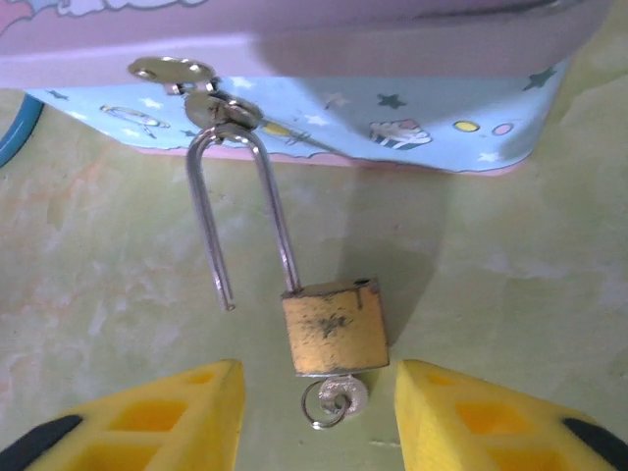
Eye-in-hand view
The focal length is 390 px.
Does pixel (x=436, y=26) sit beyond the 9 centimeters mark from the camera? Return a boolean.

false

what depth is the padlock at (x=334, y=333) at
Report lengths in cm. Roughly is fine. Number only.

11

Camera distance of pixel (x=559, y=95) in cm? Roughly is fine. Number only.

12

Is it the case that pixel (x=271, y=410) lies farther from the camera than pixel (x=19, y=17)? Return a boolean.

true

What's the camera's distance to pixel (x=108, y=174) in cm? Roughly is fine. Number only.

19

How far away from the viewer does pixel (x=330, y=277) sit in cm? Roughly is fine. Number only.

13

Check whether the distance from the camera to pixel (x=465, y=214) is below 20 centimeters. Return a boolean.

true

